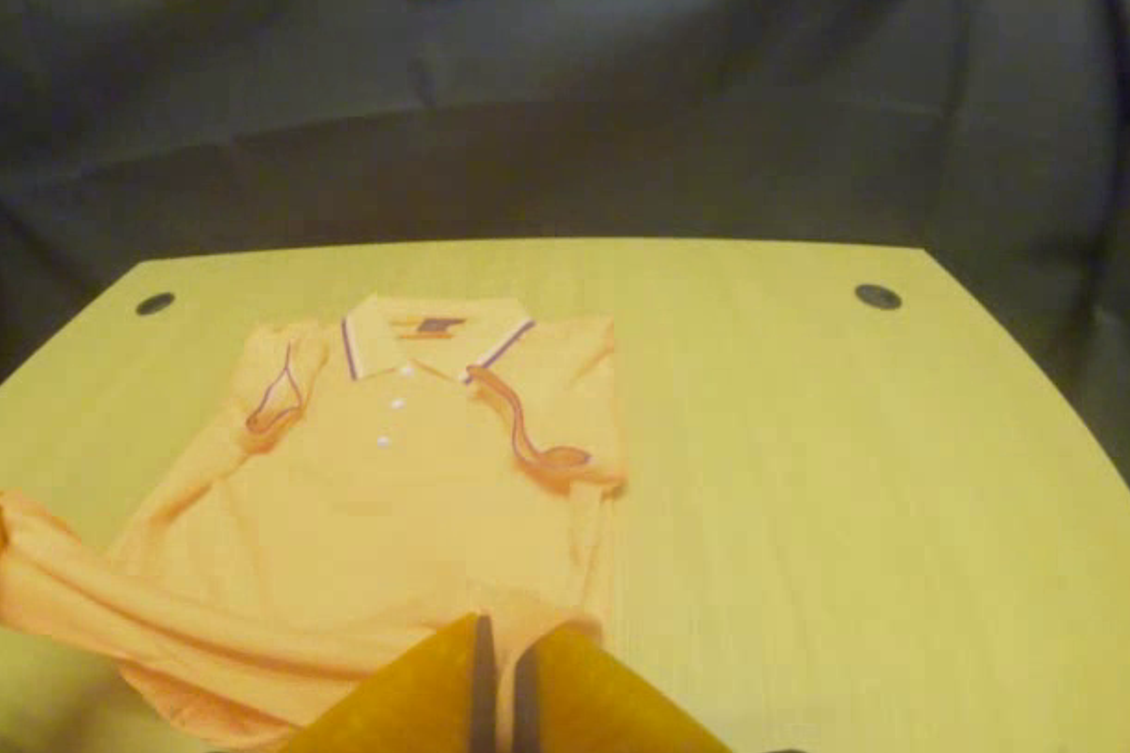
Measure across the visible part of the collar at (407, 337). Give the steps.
Physical size ≈ 15.7 cm
Opposite edges: (342, 336), (516, 339)
Size in the image = √((516 - 342)² + (339 - 336)²) = 174 px
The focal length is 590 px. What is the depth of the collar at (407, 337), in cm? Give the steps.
Distance = focal length · physical size / size in the image = 590 · 15.7 / 174 = 53.2 cm
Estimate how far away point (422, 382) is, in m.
0.462
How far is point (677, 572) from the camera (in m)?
0.302
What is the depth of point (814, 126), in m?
0.573
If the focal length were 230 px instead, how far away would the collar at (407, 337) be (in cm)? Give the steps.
Distance = focal length · physical size / size in the image = 230 · 15.7 / 174 = 20.8 cm
